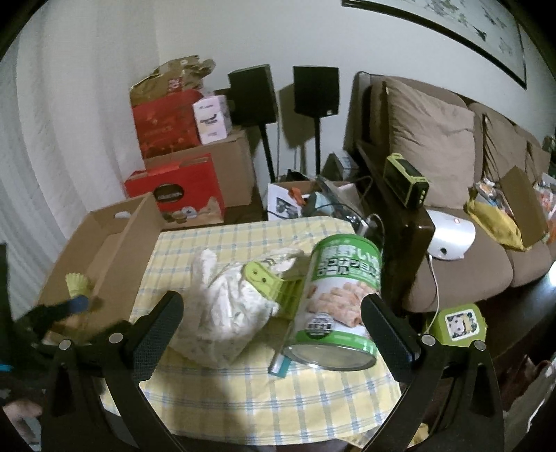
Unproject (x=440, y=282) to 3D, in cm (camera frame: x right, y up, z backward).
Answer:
(48.9, -15.1, -47.1)

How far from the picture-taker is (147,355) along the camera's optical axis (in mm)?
61

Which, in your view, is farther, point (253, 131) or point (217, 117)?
point (253, 131)

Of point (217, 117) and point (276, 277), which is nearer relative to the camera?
point (276, 277)

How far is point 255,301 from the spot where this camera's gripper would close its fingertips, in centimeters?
14.4

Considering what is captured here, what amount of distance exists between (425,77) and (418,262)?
103.9cm

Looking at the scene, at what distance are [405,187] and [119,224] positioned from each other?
75.1 cm

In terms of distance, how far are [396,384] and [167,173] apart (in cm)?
75.1

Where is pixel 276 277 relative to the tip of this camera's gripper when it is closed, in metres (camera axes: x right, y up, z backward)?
(0.005, -0.035, -0.186)

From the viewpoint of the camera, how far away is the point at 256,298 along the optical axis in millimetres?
263

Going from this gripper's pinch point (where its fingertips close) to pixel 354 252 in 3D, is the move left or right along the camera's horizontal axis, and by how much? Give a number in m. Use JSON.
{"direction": "right", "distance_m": 0.095}

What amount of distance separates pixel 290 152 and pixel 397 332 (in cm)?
111.5

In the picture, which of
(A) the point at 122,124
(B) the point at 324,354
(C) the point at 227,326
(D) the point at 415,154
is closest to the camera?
(B) the point at 324,354

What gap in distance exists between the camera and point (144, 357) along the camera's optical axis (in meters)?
0.06

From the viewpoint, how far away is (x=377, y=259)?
0.805 feet

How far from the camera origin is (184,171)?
24.15 inches

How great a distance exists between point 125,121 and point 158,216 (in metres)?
0.42

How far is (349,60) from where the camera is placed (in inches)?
28.91

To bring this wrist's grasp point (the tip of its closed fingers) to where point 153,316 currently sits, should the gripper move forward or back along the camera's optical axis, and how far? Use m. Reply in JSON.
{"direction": "back", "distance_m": 0.055}

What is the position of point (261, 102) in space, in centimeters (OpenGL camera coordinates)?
(-3.9, 45.3, -66.1)

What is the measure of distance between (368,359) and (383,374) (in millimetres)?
77

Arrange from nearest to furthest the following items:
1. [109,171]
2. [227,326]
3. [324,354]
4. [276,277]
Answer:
[324,354]
[227,326]
[276,277]
[109,171]

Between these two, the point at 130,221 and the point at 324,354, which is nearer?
the point at 324,354

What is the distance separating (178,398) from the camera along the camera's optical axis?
195mm

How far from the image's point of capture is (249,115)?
2.318 ft

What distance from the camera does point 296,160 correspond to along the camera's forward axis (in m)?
1.11

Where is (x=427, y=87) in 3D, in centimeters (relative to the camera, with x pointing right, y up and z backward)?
(73.2, 67.4, -63.4)
